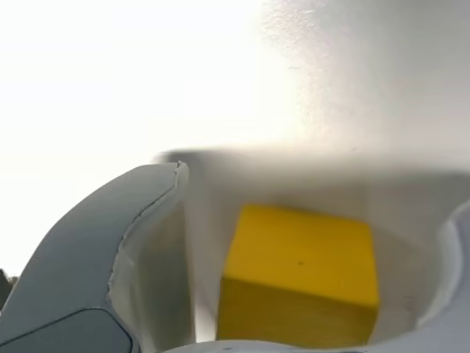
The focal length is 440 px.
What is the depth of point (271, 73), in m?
0.12
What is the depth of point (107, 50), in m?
0.14
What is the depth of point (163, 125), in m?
0.14
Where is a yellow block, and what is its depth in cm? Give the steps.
Position in the image: (300, 272)
Edge pixels: (224, 270), (376, 286)
Span in the image = √((376 − 224)² + (286 − 270)²) = 153 px
Physical span ≈ 4.0 cm
Depth = focal length × physical span ÷ span in the image = 440 × 4.0 ÷ 153 = 11.5 cm
